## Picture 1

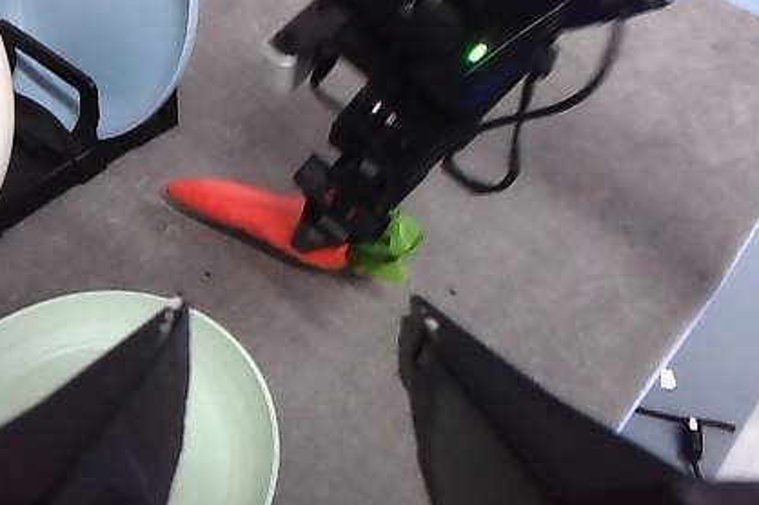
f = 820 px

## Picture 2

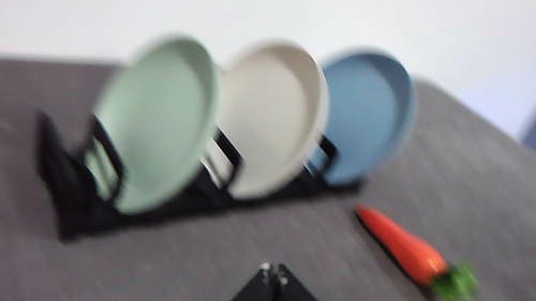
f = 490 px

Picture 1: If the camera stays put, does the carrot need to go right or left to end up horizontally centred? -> right
